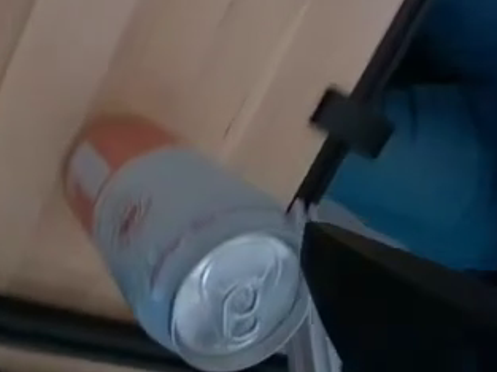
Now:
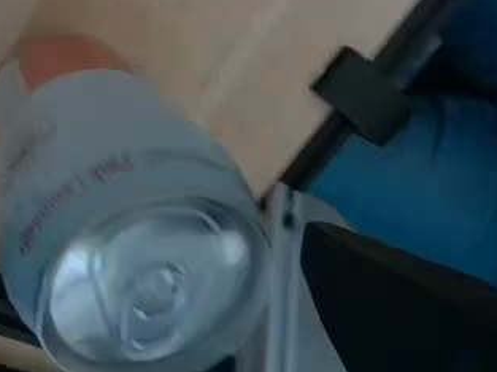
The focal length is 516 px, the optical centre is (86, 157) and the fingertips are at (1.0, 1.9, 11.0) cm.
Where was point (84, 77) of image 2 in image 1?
[151, 158]
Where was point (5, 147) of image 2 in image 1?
[107, 213]
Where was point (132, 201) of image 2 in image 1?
[220, 242]
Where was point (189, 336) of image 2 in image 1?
[265, 327]
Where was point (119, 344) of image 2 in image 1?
[222, 338]
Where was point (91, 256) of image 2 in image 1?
[199, 283]
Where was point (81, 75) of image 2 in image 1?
[149, 157]
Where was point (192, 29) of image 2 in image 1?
[213, 91]
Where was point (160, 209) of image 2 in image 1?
[237, 244]
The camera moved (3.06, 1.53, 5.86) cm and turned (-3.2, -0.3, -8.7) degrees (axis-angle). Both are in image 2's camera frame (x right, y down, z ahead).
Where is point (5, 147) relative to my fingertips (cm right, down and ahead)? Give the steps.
In image 1: (107, 213)
Lens distortion: small
Without the rotation = (107, 213) rotated by (3.2, 0.3, 8.7) degrees = (103, 187)
Parallax in x = 103 - 5 = 98 px
Pixels from centre = 103 - 86 = 17 px
Depth = (focal length · move right - pixels from centre · move ahead) / parallax = (516 · 3.06 - 17 · 5.86) / 98 = (1578.96 - 99.62) / 98 = 1479.34 / 98 = 15.1 cm
Right of the camera = (x - centre x) · depth / focal length = (5 - 86) · 15.1 / 516 = -2.4 cm
Down from the camera = (y - centre y) · depth / focal length = (147 - 157) · 15.1 / 516 = -0.3 cm
Offset = (right, down, depth) - fingertips = (-2.4, -0.3, 15.1) - (1.0, 1.9, 11.0) = (-3.4, -2.2, 4.1) cm
Between the fingers? no
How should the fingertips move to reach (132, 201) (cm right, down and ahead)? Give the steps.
In image 1: (220, 242)
Lens distortion: small
Without the rotation = (220, 242) rotated by (3.2, 0.3, 8.7) degrees = (210, 232)
Parallax in x = 210 - 132 = 78 px
Pixels from centre = 210 - 86 = 124 px
Depth = (focal length · move right - pixels from centre · move ahead) / parallax = (516 · 3.06 - 124 · 5.86) / 78 = (1578.96 - 726.64) / 78 = 852.32 / 78 = 10.9 cm
Right of the camera = (x - centre x) · depth / focal length = (132 - 86) · 10.9 / 516 = 1.0 cm
Down from the camera = (y - centre y) · depth / focal length = (201 - 157) · 10.9 / 516 = 0.9 cm
Offset = (right, down, depth) - fingertips = (1.0, 0.9, 10.9) - (1.0, 1.9, 11.0) = (0.0, -1.0, -0.1) cm
Between the fingers? yes
